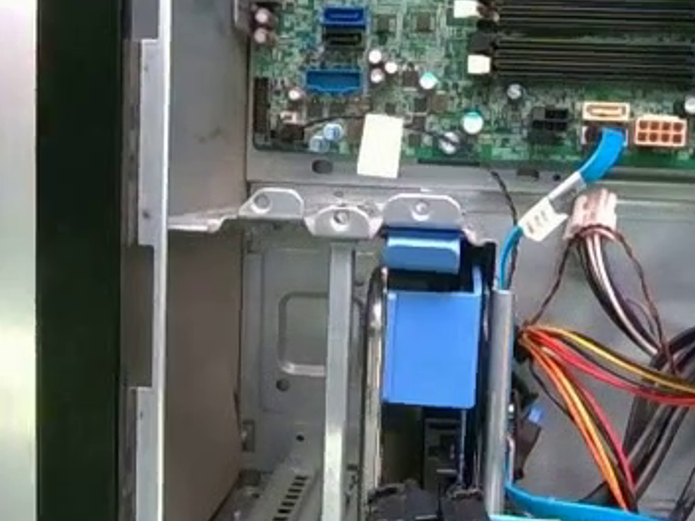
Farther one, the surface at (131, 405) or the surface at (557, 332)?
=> The surface at (557, 332), I'd say.
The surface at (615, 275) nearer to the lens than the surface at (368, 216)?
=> No
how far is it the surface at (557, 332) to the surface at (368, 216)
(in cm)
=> About 12.7 cm apart.
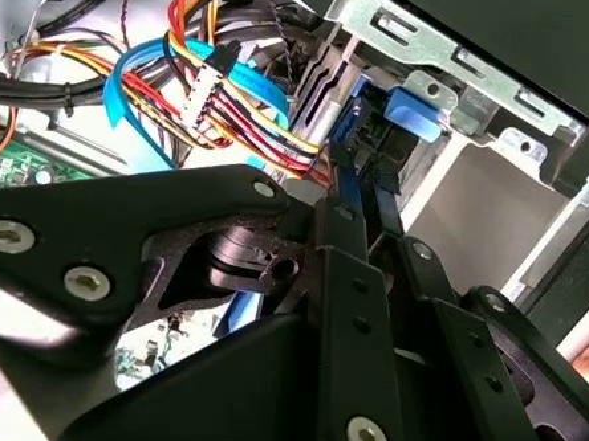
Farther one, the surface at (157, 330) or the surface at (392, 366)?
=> The surface at (157, 330), I'd say.
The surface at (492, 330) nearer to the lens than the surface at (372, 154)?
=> Yes
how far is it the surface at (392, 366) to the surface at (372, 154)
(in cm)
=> About 9.7 cm apart.
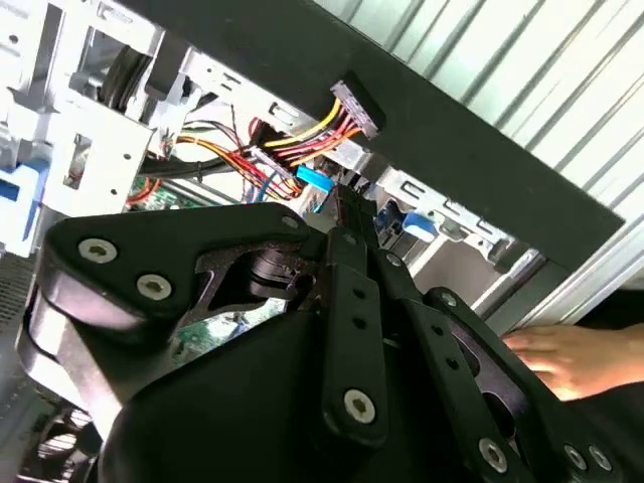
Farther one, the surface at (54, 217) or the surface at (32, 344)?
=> The surface at (54, 217), I'd say.
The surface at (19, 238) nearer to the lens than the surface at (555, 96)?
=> Yes
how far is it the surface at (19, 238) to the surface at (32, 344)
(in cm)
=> About 14.6 cm apart.
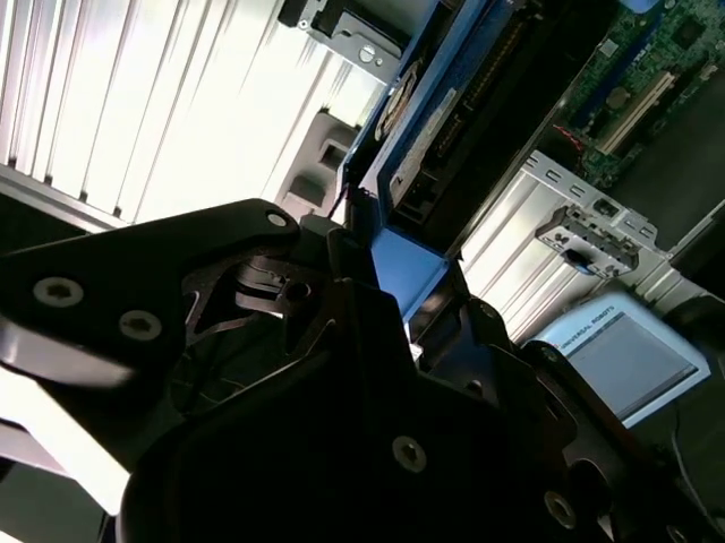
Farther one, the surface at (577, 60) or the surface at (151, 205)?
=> The surface at (151, 205), I'd say.
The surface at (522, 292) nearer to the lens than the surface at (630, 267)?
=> No
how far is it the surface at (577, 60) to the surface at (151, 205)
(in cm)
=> About 49.9 cm apart.
